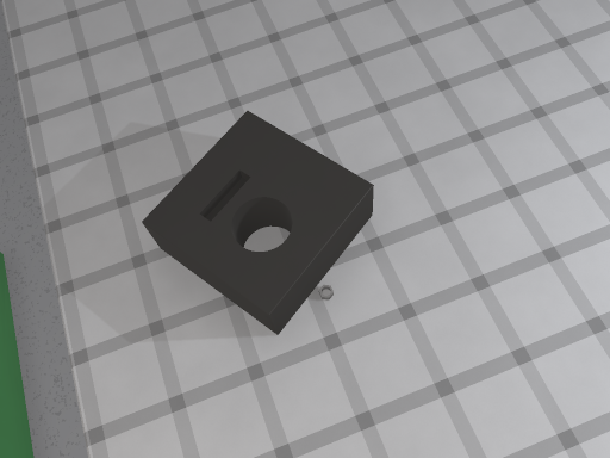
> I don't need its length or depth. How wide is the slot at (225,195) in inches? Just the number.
0.4
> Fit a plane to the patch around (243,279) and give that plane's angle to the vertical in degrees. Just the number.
90
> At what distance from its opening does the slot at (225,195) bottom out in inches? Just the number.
0.4
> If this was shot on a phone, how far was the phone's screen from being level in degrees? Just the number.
27
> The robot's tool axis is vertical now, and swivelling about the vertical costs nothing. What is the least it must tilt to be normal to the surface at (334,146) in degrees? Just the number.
0
